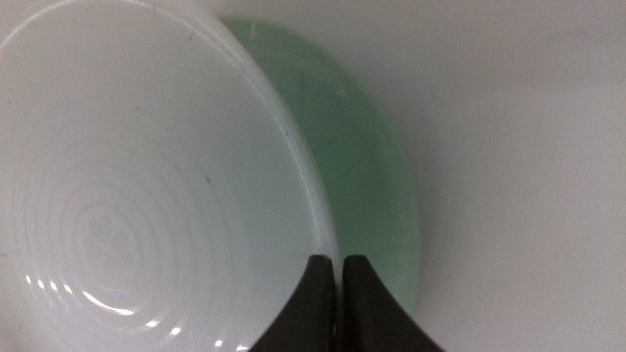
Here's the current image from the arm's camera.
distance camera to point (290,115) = 196mm.
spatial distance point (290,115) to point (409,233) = 72mm.
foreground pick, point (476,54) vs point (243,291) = Point (243,291).
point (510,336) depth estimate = 166mm.
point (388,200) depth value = 182mm.
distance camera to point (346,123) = 190mm.
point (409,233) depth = 178mm.
